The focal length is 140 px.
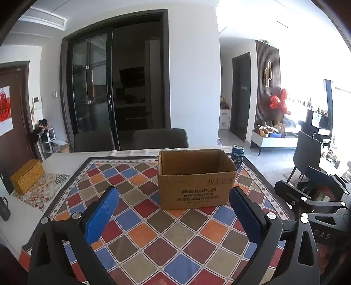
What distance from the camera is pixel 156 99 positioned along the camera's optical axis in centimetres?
159.6

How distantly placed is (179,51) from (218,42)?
0.501m

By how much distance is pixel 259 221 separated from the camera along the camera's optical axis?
6.1 cm

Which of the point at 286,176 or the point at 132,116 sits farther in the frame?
the point at 132,116

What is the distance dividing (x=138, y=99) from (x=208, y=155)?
337.5 centimetres

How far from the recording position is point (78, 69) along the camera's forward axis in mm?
1270

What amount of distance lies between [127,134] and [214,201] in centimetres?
310.7

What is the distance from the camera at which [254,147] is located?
2478 mm

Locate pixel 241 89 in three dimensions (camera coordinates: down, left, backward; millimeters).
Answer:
(-1517, -1727, -2908)

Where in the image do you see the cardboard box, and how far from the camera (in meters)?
[194, 180], 0.356 meters

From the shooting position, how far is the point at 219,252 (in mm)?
260

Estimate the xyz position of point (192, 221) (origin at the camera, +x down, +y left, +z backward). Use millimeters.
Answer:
(222, -56, -370)

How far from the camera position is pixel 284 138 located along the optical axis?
2043 mm

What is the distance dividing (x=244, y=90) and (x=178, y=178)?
10.862 feet

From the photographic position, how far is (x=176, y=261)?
0.813 feet

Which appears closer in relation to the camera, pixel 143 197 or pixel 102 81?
pixel 143 197

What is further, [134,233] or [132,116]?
[132,116]

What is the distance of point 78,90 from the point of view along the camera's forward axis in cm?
140.9
